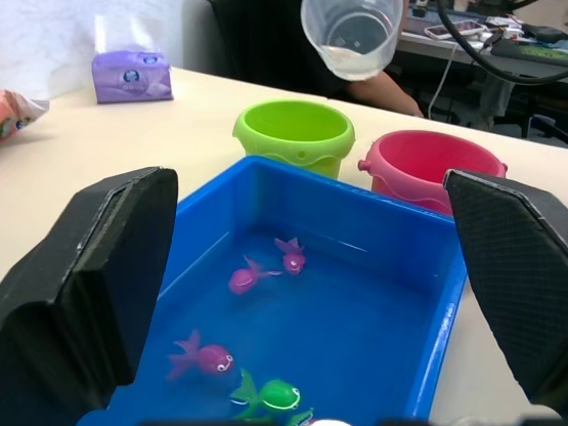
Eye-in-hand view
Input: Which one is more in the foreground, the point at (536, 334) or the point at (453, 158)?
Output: The point at (536, 334).
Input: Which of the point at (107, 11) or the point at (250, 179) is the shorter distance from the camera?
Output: The point at (250, 179) is in front.
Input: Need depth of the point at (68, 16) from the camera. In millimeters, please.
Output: It's 651 millimetres away.
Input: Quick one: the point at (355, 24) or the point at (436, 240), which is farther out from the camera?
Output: The more distant is the point at (355, 24).
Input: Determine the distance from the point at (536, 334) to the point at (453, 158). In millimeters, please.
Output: ~346 millimetres
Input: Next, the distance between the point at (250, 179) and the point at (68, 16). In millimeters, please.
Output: That's roughly 538 millimetres.
